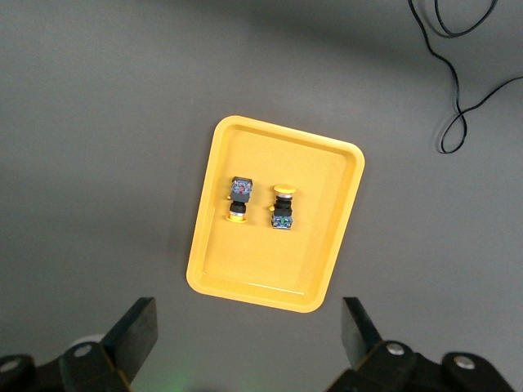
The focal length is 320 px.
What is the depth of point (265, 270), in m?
0.62
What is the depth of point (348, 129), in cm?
56.4
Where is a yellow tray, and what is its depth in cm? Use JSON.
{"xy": [251, 261], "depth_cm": 61.2}
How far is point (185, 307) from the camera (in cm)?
62.9
